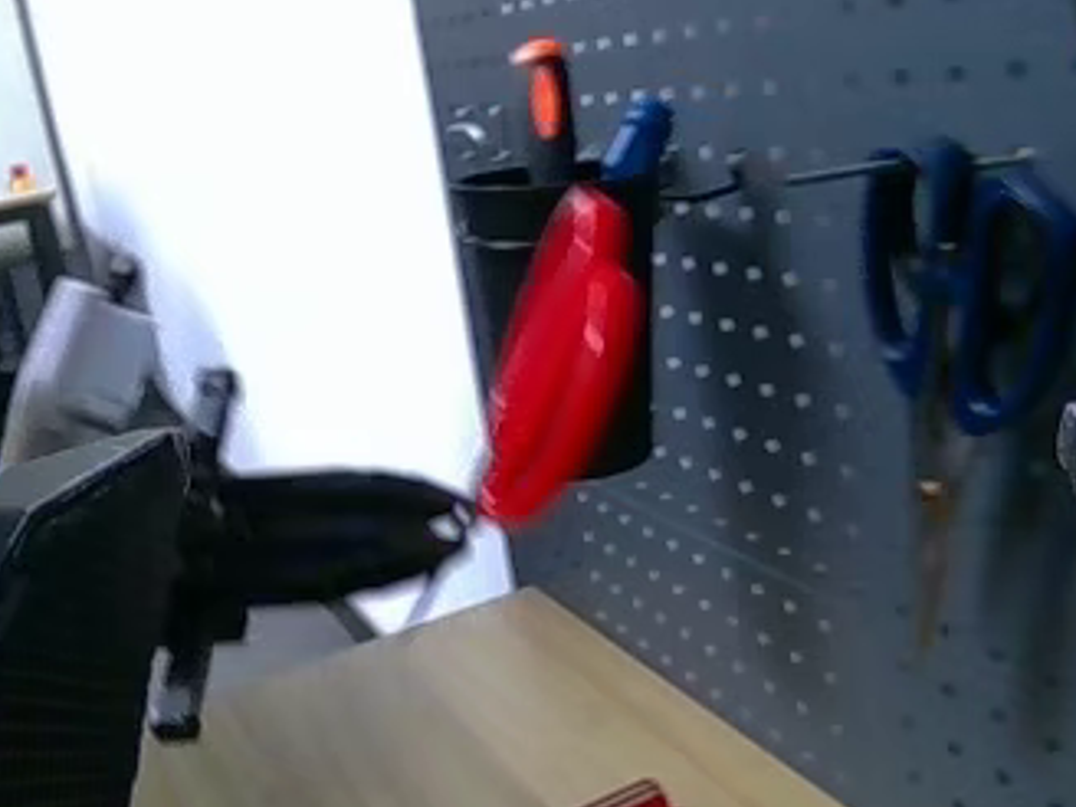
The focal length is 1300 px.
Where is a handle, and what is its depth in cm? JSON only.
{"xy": [1012, 205], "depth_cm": 35.5}
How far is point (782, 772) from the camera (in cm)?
59.0
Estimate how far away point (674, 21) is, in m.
0.51
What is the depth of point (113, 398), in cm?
36.0
